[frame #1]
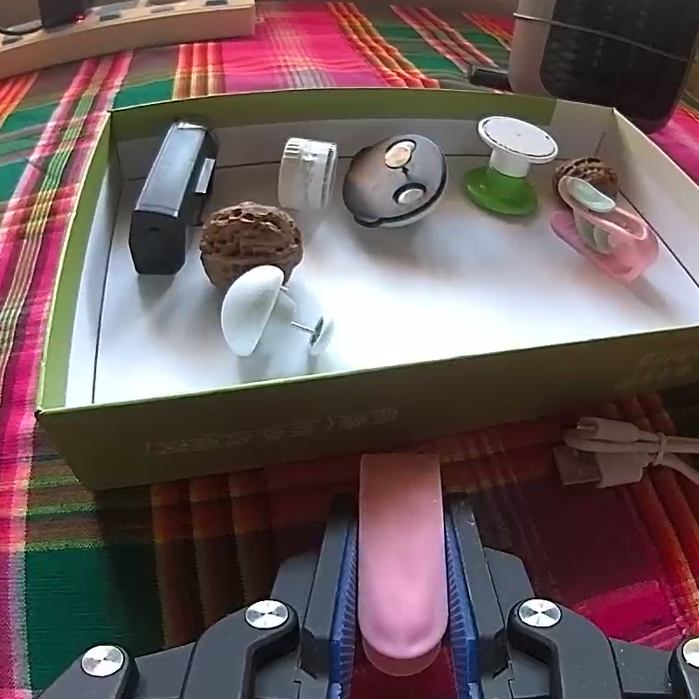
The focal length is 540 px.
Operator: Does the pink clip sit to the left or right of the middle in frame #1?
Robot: right
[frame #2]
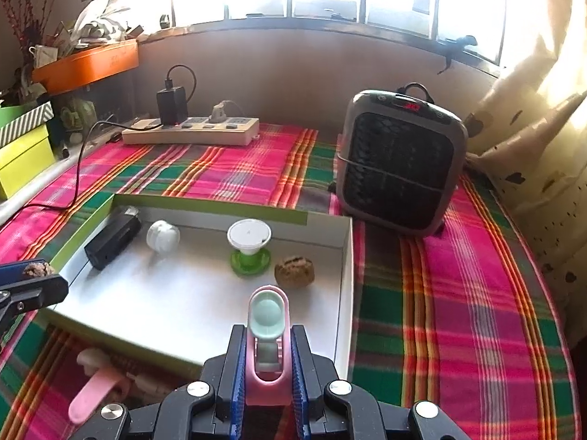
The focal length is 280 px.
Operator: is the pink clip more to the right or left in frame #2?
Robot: left
